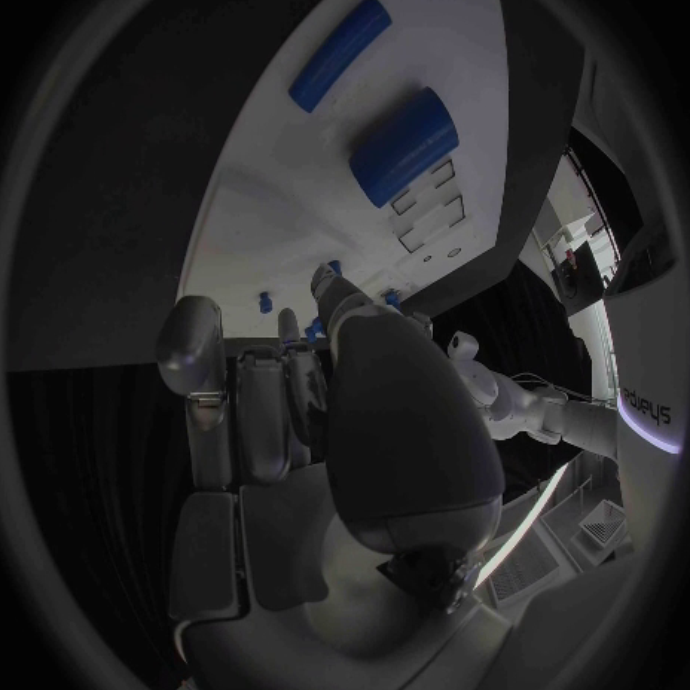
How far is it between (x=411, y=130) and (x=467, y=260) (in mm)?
305

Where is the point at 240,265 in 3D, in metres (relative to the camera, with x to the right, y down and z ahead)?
(-0.082, -0.050, 0.140)

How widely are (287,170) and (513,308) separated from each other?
5.127ft

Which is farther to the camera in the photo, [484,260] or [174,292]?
[484,260]

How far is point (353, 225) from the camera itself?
16.7 cm

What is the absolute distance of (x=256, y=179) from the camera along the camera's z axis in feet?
0.322

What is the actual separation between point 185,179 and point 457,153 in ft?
0.632

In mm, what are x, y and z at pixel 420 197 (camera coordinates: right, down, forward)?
(61, -95, 138)

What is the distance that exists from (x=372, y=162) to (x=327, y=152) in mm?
30

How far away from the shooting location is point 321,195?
12.8 centimetres

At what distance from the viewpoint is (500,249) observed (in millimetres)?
321

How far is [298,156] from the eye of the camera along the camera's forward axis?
3.81 inches

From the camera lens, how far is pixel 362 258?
197 mm

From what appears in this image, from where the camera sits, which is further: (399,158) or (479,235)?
(479,235)

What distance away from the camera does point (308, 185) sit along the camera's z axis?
0.117 meters

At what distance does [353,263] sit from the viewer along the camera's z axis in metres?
0.200

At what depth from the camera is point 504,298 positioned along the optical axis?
3.636 feet

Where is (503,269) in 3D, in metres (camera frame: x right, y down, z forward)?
(0.459, -0.173, 0.458)

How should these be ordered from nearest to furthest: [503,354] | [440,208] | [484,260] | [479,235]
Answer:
1. [440,208]
2. [479,235]
3. [484,260]
4. [503,354]

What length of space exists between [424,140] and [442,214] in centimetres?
9.1

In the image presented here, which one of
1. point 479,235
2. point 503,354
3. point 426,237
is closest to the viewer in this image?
point 426,237
